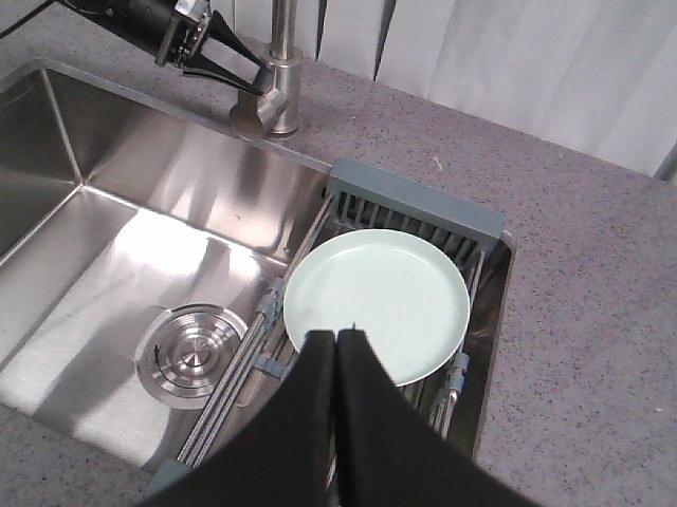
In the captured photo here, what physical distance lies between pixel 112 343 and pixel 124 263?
0.375 feet

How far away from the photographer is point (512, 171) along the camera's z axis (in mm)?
613

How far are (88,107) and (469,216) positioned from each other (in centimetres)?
47.2

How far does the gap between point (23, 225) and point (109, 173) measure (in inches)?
4.94

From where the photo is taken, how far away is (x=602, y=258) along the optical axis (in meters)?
0.55

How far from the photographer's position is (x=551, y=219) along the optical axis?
0.57m

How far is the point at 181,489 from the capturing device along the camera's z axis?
60mm

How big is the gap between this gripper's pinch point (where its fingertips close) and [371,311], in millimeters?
409

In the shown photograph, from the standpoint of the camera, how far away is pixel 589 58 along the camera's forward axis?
22.84 inches

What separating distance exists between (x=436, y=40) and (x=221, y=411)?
47.0cm

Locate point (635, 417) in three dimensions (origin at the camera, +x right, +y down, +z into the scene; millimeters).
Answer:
(245, 150, 436)

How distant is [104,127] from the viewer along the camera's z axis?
65.8 cm

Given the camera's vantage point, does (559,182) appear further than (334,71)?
No

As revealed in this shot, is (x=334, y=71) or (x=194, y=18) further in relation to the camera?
(x=334, y=71)

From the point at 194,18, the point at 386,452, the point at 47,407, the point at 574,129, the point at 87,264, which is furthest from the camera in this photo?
the point at 87,264

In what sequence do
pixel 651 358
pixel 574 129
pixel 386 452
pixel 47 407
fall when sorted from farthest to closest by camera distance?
pixel 574 129 > pixel 47 407 > pixel 651 358 > pixel 386 452

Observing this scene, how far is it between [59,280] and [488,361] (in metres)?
0.53

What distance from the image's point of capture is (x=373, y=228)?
1.976ft

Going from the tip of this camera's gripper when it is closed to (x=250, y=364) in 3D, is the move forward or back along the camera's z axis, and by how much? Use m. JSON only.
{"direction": "forward", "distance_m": 0.341}

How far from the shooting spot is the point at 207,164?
640mm

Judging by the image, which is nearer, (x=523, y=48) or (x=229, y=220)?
(x=523, y=48)

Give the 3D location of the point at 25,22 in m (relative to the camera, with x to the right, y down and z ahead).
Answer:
(-0.393, -0.271, 0.663)

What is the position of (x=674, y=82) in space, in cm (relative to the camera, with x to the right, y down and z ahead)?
(35.8, -16.4, 56.0)

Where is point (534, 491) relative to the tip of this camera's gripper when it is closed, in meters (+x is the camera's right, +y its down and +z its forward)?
(0.144, 0.158, 0.267)

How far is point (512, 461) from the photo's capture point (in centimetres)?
40.0

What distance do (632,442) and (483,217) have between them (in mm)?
242

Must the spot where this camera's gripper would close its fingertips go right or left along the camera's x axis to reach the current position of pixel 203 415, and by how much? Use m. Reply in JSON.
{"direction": "left", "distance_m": 0.106}
